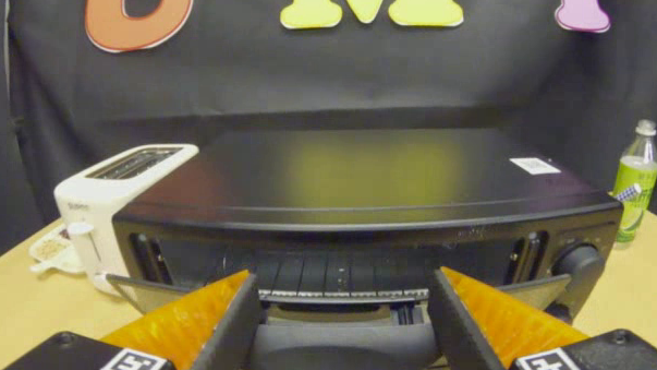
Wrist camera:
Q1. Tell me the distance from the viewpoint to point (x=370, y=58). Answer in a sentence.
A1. It's 59.7 cm away.

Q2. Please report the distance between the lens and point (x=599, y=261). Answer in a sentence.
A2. Point (x=599, y=261) sits about 16.9 cm away.

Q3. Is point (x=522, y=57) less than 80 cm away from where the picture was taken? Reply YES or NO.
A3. YES

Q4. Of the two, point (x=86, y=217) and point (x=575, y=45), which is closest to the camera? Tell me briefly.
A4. Point (x=86, y=217), I think.

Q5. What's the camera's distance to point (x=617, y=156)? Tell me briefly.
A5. 64.4 cm, roughly.

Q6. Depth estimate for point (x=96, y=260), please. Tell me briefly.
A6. Depth: 32.1 cm.

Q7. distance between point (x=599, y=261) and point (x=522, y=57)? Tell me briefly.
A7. Somewhere around 56.9 cm.

